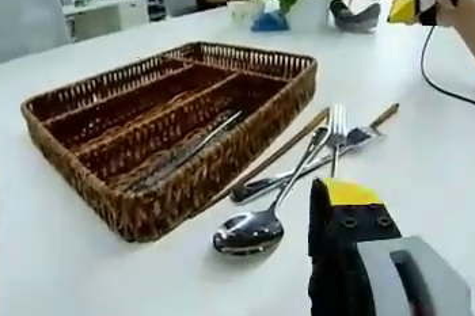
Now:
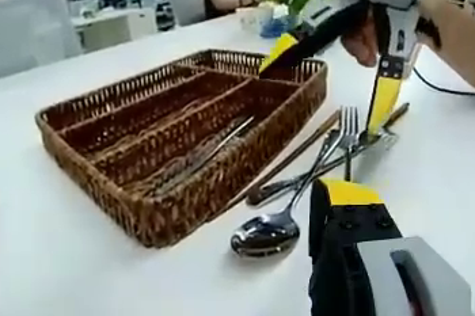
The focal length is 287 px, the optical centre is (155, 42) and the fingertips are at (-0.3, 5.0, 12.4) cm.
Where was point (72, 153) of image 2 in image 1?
[56, 145]
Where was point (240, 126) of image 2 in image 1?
[227, 121]
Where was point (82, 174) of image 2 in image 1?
[66, 166]
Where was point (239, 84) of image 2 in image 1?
[227, 78]
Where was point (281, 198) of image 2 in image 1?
[266, 196]
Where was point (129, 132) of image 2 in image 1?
[115, 123]
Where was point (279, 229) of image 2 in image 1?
[262, 228]
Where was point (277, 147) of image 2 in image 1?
[263, 143]
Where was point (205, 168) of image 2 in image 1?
[189, 164]
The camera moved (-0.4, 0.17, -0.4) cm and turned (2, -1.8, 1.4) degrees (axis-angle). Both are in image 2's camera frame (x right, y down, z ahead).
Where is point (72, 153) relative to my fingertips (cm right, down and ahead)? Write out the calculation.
Match in image 1: (56, 145)
Lens distortion: too large to triangulate
Estimated depth ~ 24.4 cm
Right of the camera ~ -7.7 cm
Down from the camera ~ 10.4 cm
From the fingertips = (right, down, depth) - fingertips = (-7.7, 10.4, 24.4) - (-0.3, 5.0, 12.4) = (-7.4, 5.4, 12.0) cm
Is that point where the fingertips would close? no
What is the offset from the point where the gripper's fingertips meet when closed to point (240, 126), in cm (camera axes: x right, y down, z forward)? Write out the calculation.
Match in image 1: (227, 121)
Lens distortion: small
Corrected for the turn = (227, 121) rotated by (-2, 1.8, -1.4) degrees = (240, 131)
Shift in y = 131 - 126 = 5 px, too small to triangulate
Estimated depth ~ 32.6 cm
Right of the camera ~ 10.4 cm
Down from the camera ~ 10.2 cm
From the fingertips = (right, down, depth) - fingertips = (10.4, 10.2, 32.6) - (-0.3, 5.0, 12.4) = (10.7, 5.2, 20.2) cm
Is that point where the fingertips would close? no
